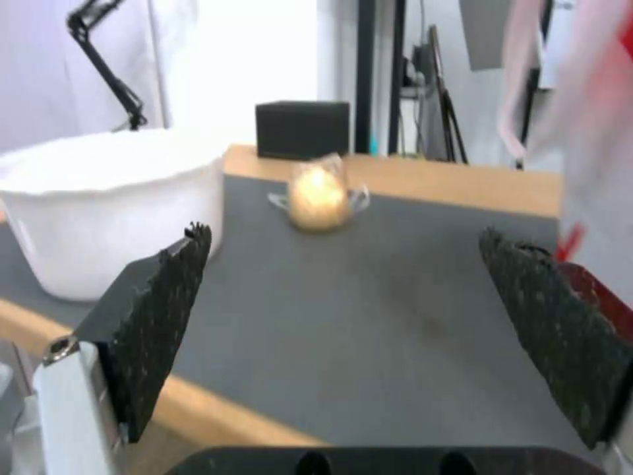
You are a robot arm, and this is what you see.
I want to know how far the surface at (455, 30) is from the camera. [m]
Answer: Somewhere near 2.514 meters.
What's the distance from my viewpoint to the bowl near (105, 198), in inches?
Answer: Depth: 10.4 inches.
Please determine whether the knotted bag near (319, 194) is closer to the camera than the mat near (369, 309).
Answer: No
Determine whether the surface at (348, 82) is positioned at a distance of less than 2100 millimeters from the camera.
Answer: Yes
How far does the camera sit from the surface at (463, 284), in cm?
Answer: I'd say 33.8 centimeters.
